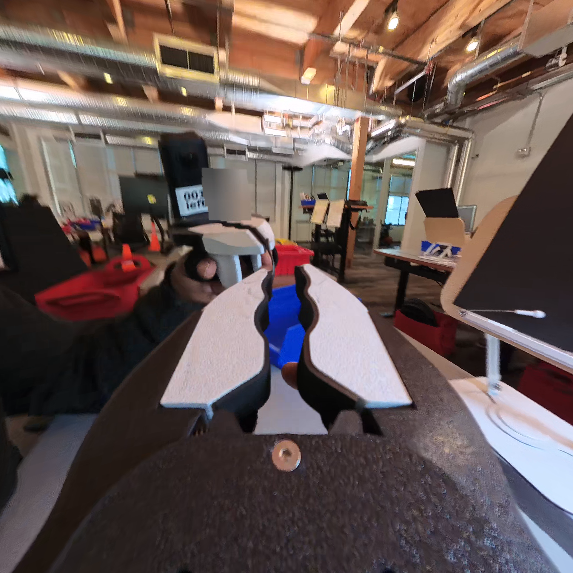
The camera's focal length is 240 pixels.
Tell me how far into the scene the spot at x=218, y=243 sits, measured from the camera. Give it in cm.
18.7 centimeters.
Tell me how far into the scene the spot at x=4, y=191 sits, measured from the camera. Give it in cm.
444.8 centimeters.
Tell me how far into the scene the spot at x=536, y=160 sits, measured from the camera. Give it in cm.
356.1 centimeters.
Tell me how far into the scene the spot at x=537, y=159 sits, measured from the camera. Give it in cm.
353.8 centimeters.
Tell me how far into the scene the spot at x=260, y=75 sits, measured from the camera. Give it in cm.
319.4 centimeters.
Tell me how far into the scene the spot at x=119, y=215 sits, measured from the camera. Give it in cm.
414.9 centimeters.
